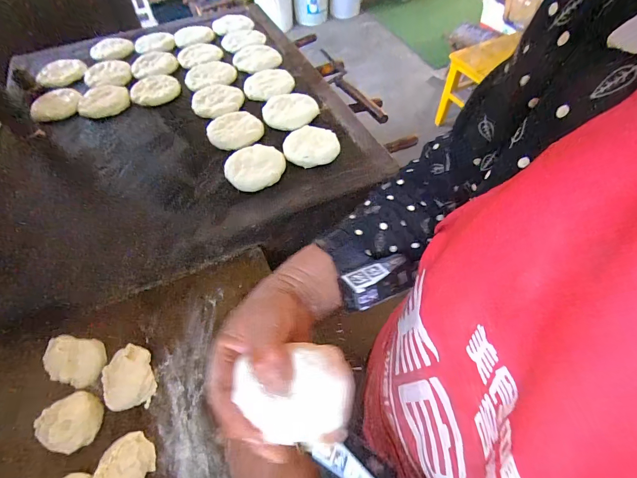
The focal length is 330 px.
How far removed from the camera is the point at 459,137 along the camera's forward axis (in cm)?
27.7

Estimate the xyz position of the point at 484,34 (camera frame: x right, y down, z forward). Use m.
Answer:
(1.087, -1.337, 2.184)

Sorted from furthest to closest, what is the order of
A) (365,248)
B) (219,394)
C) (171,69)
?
(171,69) → (365,248) → (219,394)

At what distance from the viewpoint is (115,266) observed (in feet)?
1.984

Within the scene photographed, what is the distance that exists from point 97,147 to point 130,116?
0.391ft

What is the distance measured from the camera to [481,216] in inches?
8.56

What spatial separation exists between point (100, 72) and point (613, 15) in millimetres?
1140

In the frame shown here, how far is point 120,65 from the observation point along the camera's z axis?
0.958 m

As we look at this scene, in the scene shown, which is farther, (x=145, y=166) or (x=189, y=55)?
(x=189, y=55)

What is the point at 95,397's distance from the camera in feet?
1.597

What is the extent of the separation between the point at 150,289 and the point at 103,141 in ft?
1.324

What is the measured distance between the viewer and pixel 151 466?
439 mm

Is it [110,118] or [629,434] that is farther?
[110,118]

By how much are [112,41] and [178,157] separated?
63.2 cm

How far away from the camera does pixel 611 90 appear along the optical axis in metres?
0.148

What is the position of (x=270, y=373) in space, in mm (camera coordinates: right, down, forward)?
(-32, 90, 222)

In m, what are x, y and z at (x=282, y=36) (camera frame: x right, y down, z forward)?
(-0.116, -0.655, 1.081)

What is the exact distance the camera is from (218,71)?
0.866m

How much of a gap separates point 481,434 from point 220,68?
957 millimetres

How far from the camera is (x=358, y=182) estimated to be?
656mm

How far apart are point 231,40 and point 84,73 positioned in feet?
1.369

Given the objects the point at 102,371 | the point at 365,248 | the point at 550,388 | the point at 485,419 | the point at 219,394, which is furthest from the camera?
the point at 102,371

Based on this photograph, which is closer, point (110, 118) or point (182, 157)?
point (182, 157)
